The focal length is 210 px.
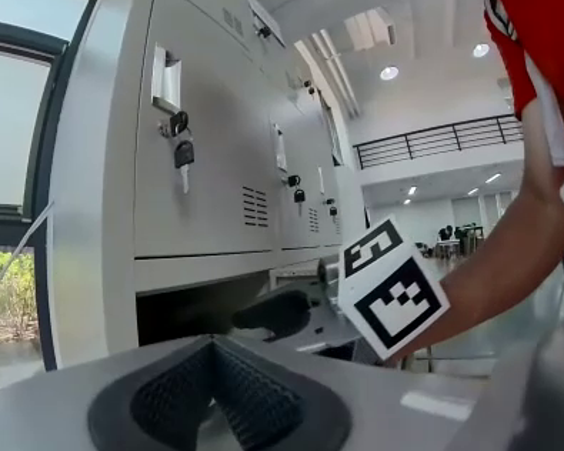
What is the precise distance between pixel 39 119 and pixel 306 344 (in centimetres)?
107.5

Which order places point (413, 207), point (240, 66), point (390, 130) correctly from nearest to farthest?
point (240, 66) → point (390, 130) → point (413, 207)

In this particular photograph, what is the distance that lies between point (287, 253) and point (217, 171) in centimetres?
22.8

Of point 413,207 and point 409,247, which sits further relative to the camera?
point 413,207

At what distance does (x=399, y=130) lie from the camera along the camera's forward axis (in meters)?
6.077

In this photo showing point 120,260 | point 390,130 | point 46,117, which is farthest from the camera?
point 390,130

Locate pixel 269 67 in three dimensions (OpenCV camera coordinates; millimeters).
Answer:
(-11, -417, 510)

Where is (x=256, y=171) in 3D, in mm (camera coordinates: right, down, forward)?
(-42, -93, 367)

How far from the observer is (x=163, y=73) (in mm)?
206

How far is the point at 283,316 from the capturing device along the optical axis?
0.223 meters

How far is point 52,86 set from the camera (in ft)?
1.500

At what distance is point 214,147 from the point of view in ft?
0.905

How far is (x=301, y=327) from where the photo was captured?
191 millimetres

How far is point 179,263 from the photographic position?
0.664 feet

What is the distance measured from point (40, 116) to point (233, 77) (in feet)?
2.689

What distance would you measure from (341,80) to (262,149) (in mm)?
6293

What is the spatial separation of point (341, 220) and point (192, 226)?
0.804 m

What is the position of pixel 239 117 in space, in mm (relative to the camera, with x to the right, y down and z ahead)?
(-65, -185, 343)

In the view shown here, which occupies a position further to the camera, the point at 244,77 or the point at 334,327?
the point at 244,77

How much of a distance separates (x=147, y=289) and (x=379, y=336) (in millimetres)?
198

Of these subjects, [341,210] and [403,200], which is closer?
[341,210]

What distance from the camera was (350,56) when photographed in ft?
16.121

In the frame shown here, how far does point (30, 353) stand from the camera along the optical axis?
37.7 cm
